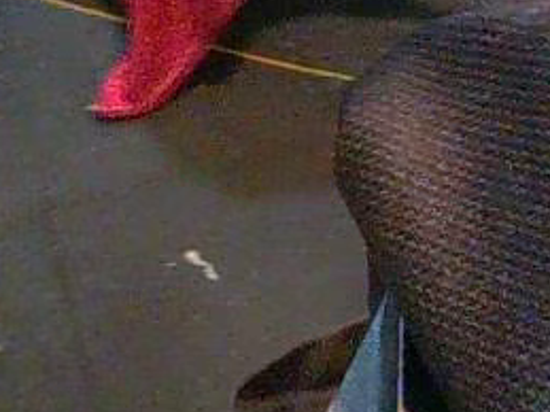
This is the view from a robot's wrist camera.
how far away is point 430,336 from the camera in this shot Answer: 7.5 cm
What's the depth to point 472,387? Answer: 7.2 cm
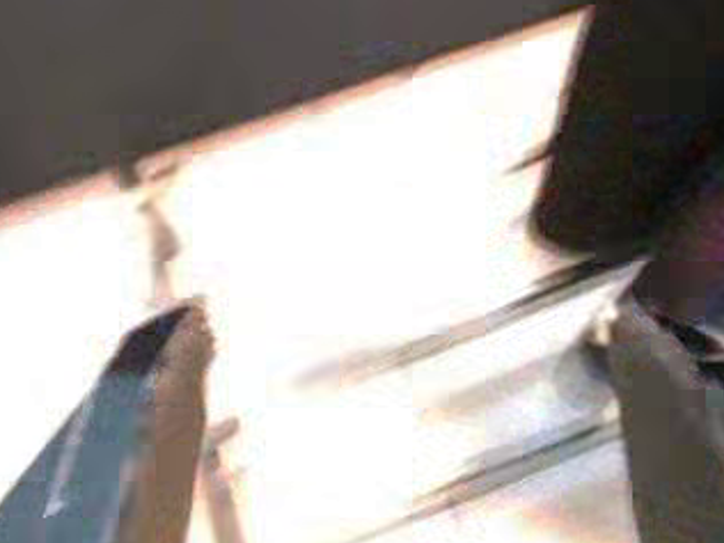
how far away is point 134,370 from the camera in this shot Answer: 9.0 cm
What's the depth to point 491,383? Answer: 85.5 cm
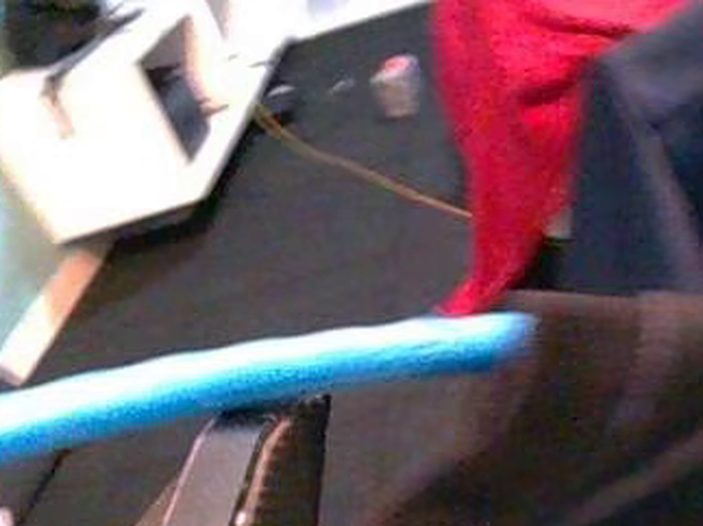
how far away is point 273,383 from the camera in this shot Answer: 9.0 cm
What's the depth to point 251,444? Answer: 8.5 cm
